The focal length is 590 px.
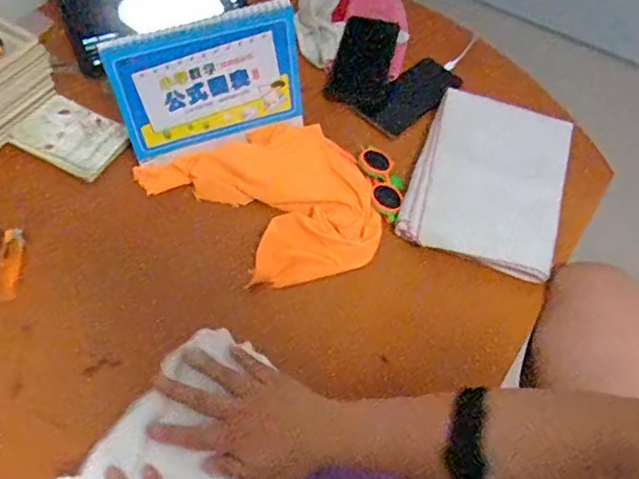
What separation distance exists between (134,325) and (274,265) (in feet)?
0.533

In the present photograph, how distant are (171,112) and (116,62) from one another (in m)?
0.080

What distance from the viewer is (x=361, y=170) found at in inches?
28.27

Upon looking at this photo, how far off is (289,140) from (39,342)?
0.345m

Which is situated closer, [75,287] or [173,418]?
[173,418]

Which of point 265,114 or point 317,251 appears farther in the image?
point 265,114

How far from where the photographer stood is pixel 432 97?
2.537 ft

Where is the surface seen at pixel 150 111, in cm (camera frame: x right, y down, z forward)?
(-18.6, -14.1, 65.4)

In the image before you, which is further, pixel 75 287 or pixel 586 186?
pixel 586 186

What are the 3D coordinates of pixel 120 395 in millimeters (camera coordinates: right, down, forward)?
(-199, 156, 596)

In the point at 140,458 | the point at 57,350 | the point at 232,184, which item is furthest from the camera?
the point at 232,184

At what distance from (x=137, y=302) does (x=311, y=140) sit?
0.890 feet

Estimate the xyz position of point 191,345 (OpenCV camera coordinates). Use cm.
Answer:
(-12.0, 9.9, 55.7)

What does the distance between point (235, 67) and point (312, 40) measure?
0.207 metres

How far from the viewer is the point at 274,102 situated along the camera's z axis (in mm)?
716

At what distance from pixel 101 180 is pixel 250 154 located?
0.180 meters

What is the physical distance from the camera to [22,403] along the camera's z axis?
1.892 ft

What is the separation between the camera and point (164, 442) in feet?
1.687

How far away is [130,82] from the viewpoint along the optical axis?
2.055ft

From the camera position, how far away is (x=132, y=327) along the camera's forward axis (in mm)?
638

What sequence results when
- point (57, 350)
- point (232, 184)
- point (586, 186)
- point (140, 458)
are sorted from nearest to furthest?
1. point (140, 458)
2. point (57, 350)
3. point (232, 184)
4. point (586, 186)

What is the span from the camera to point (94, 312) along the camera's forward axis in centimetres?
63.9

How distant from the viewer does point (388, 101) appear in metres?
0.792
